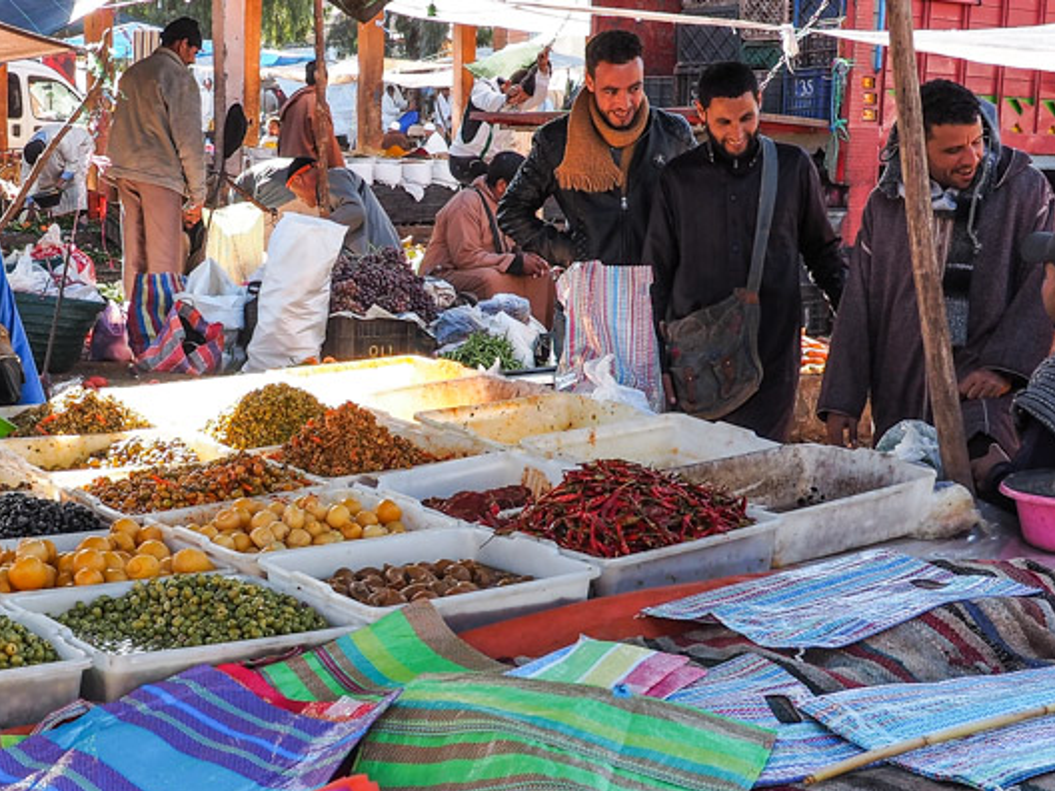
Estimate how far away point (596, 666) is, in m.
2.469
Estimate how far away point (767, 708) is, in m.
2.359
